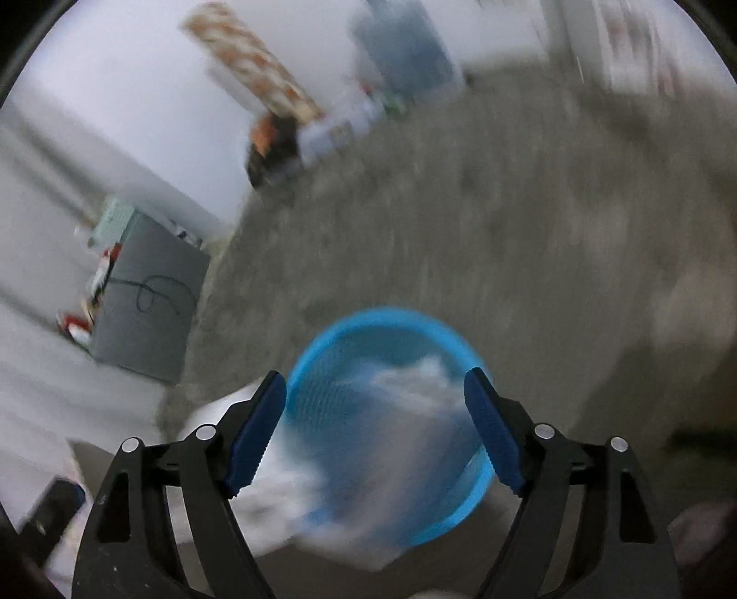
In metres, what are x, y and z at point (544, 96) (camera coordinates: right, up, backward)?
(0.476, 0.583, -0.535)

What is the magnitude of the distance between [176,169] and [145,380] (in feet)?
2.75

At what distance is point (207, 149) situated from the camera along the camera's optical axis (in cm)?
86.9

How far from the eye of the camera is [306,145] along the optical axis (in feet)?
3.00

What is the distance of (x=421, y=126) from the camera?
2.305 ft

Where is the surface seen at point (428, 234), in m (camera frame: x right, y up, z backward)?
(0.105, 0.139, -0.558)

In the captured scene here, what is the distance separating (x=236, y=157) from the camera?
39.32 inches

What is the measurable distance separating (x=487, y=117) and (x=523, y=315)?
1.828ft

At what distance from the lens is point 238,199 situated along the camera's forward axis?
1034 millimetres

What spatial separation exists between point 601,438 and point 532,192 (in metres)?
0.47

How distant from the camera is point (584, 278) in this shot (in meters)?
0.38

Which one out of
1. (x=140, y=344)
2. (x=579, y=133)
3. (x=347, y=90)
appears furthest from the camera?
(x=347, y=90)

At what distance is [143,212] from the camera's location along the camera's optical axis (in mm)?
742

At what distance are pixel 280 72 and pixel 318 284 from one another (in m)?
0.90

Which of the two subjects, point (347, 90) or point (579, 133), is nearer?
point (579, 133)

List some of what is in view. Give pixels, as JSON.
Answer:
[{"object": "basket", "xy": [391, 415]}]

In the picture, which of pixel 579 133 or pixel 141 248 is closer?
pixel 579 133

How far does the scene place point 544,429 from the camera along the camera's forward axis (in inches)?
2.82
